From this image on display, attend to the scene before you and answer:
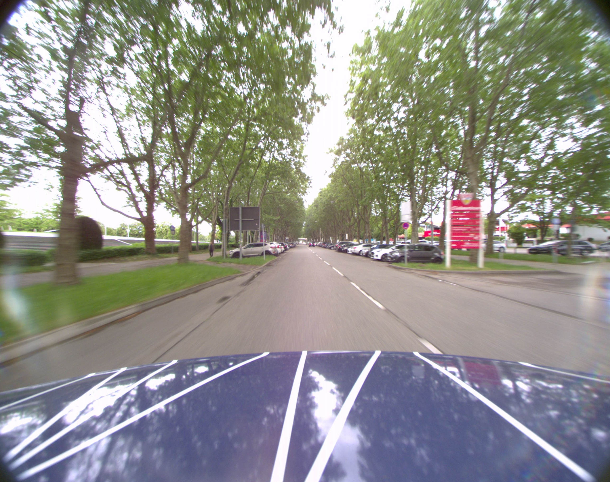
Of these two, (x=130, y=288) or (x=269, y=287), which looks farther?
(x=269, y=287)

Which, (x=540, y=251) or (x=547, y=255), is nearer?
(x=547, y=255)

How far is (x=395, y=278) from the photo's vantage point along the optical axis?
990cm

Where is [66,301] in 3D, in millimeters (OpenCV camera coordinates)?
(-5907, 1494, 5362)

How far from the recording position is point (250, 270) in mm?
12696

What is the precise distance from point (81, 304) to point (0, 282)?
759cm

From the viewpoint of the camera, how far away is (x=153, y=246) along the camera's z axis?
2065 cm

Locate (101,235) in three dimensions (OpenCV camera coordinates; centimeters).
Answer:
(-1591, -41, 1693)

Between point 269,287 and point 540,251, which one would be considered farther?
point 540,251

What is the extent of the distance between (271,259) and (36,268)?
42.7 feet

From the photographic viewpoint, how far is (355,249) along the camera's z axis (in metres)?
25.0

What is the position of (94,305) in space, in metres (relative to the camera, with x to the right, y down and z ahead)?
(-4.44, 1.37, 4.57)

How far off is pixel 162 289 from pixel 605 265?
23396mm

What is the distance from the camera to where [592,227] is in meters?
33.8

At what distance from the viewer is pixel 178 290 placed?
6.54m

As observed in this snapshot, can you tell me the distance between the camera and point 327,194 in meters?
46.2

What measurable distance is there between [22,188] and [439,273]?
27.3 m

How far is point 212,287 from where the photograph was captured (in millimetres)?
7825

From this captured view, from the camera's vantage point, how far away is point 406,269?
41.5 feet

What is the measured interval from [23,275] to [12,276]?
35 cm

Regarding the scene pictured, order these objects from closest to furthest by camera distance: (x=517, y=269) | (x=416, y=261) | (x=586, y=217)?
(x=517, y=269), (x=416, y=261), (x=586, y=217)

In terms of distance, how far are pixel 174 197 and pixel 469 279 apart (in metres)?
33.0

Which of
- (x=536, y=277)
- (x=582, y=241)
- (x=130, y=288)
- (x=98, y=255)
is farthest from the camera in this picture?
(x=582, y=241)
